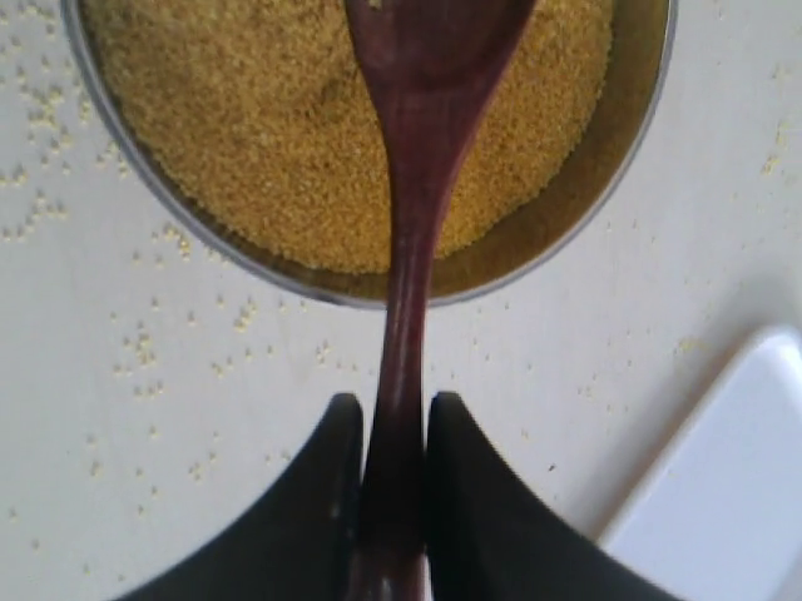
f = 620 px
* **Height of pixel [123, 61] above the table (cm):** 5.2
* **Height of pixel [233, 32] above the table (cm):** 4.8
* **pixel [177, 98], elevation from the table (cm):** 4.9
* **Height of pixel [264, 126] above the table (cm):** 4.7
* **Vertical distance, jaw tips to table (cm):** 8.8
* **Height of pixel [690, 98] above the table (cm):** 0.0
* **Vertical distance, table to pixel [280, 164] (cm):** 4.7
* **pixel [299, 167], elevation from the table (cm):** 4.6
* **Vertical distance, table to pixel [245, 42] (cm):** 4.7
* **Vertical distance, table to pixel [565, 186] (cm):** 5.5
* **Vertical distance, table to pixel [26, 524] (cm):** 0.0
